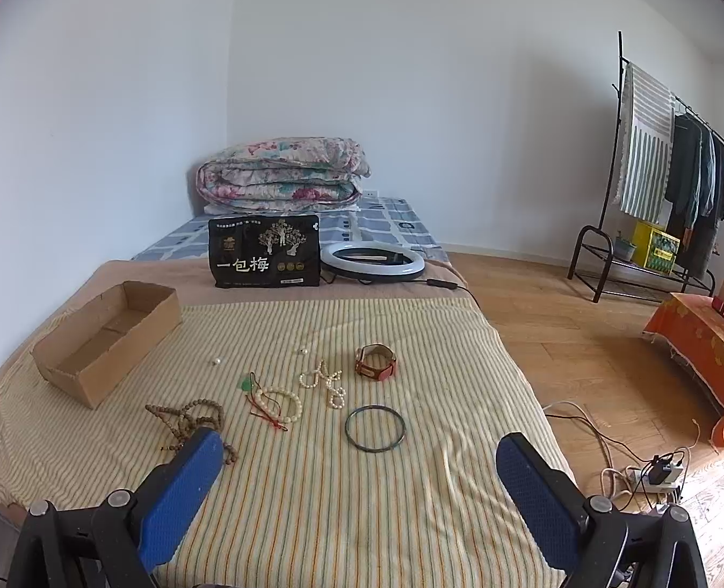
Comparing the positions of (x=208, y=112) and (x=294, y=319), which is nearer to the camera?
(x=294, y=319)

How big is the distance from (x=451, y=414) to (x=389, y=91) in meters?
1.751

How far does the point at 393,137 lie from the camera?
66.92 inches

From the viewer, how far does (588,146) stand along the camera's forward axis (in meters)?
1.650

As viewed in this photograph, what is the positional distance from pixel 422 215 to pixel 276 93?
1106 mm

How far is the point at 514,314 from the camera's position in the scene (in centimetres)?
134.4

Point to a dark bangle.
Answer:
(374,427)

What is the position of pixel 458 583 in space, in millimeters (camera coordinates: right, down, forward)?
(85, 240, 189)

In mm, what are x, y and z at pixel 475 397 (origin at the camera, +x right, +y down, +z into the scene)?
(154, 135, 410)

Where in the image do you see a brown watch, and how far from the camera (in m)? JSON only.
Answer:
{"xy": [377, 362], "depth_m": 0.464}

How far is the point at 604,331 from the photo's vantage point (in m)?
1.264

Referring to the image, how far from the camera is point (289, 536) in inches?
9.04

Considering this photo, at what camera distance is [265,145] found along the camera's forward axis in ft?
4.155

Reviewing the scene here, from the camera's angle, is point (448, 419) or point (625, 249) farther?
point (625, 249)

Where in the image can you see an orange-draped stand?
[719,353]

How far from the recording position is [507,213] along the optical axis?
1.890 metres

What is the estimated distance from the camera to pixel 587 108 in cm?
153.5

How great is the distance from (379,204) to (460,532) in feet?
5.062

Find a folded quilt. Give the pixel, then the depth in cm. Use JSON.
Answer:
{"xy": [282, 176], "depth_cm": 131.8}

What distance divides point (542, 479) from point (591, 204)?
95.22 inches

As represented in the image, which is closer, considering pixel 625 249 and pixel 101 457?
pixel 101 457

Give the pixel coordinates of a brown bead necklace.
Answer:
(190, 420)

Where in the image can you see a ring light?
(373, 260)
